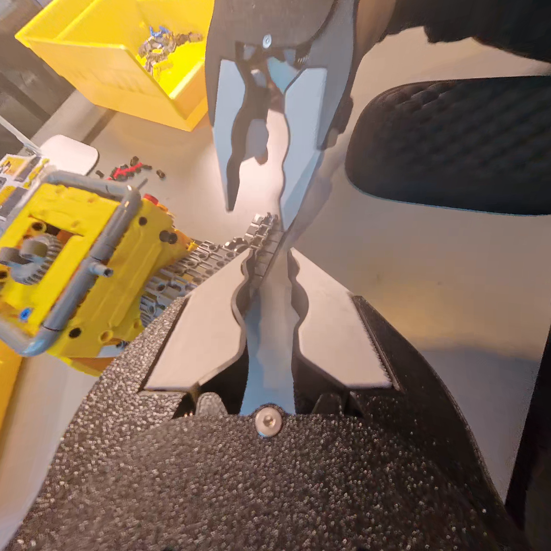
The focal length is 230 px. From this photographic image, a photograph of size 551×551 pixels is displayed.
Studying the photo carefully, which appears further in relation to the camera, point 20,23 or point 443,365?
point 20,23

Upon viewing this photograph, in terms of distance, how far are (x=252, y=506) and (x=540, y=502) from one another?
178mm

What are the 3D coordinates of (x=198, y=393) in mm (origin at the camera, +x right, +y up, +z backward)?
(-21, -32, -63)

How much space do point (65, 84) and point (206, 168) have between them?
237.0 centimetres

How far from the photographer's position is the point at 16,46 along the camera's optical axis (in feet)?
4.101

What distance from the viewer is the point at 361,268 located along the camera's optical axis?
0.193 m

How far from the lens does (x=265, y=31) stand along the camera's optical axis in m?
0.134

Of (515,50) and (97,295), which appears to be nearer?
(97,295)

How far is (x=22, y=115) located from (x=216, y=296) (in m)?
3.408

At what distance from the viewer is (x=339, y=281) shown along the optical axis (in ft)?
0.637

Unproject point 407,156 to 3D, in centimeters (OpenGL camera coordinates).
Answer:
(11.2, 10.0, -19.6)

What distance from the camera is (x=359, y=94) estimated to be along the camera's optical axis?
261mm

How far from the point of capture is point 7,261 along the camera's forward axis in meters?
0.122

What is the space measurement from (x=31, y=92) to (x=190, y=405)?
8.464ft

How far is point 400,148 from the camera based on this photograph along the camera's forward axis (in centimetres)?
20.0

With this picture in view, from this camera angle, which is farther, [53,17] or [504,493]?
[53,17]

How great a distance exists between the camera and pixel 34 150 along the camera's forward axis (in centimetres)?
36.6
